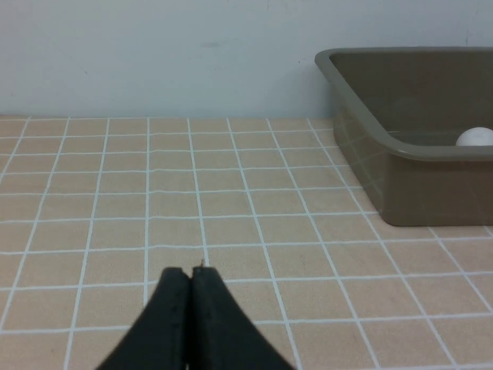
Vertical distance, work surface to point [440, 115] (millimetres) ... 22
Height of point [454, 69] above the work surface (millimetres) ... 72
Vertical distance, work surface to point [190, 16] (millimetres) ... 116
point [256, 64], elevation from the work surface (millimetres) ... 63
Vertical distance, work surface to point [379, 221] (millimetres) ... 0
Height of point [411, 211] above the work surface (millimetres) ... 23
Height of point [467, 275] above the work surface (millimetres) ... 0
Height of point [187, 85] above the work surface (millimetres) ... 37
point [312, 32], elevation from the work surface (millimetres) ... 100
